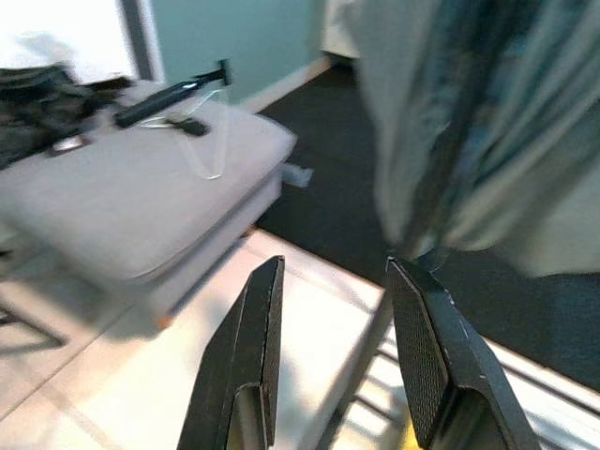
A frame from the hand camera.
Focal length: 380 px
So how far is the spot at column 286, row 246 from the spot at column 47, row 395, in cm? 55
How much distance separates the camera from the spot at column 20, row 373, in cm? 67
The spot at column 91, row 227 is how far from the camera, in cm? 56
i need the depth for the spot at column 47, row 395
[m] 0.65
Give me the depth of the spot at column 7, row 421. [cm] 62
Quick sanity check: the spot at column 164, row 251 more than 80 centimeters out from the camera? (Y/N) N
